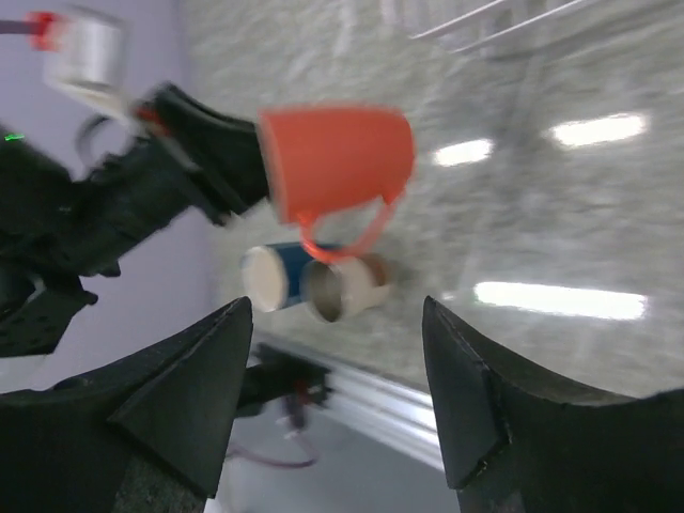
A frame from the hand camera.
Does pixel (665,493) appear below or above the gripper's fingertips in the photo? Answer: below
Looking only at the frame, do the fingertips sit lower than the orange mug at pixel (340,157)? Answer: yes
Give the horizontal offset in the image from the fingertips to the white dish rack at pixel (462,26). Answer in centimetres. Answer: right 8.4cm
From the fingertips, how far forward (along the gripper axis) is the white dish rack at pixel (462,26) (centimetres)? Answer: approximately 23.6cm
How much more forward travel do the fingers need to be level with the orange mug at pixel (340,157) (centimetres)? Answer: approximately 14.0cm
